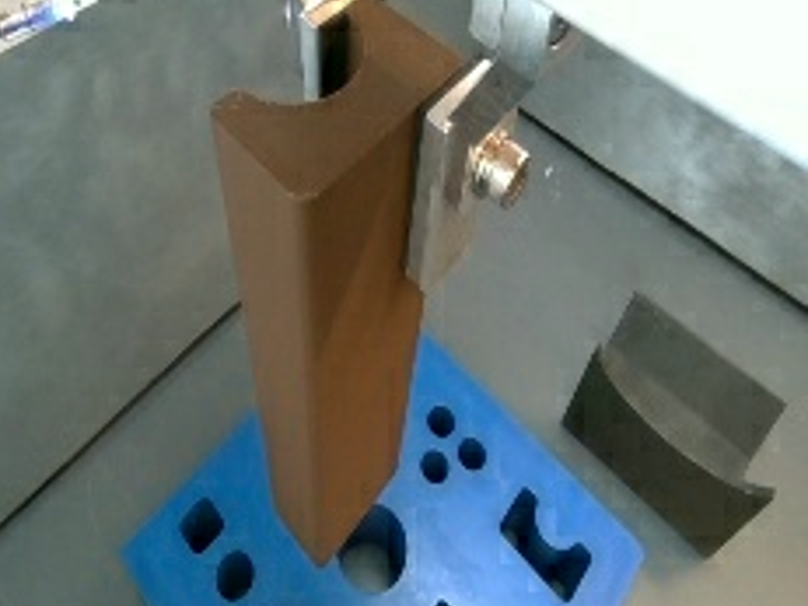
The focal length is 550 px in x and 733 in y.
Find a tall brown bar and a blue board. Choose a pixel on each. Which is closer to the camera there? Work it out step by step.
Tall brown bar: at (327, 303), depth ≈ 12.9 cm
Blue board: at (246, 530), depth ≈ 33.5 cm
Comparison: 12.9 < 33.5
Answer: tall brown bar
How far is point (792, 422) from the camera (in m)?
0.44
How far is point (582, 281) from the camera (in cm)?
50.2
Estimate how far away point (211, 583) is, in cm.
32.0
